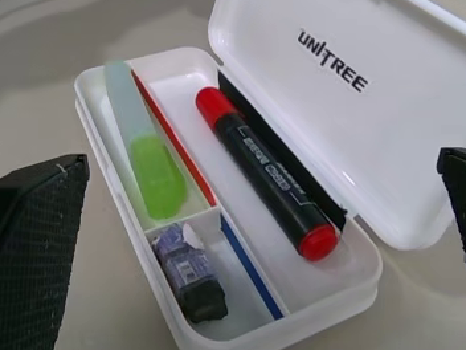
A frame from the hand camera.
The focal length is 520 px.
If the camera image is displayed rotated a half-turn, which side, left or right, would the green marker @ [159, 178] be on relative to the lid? Right
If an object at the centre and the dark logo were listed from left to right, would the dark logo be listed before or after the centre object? After
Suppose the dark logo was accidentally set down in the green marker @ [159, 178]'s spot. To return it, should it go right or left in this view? Right
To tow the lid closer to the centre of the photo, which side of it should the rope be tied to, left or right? Left
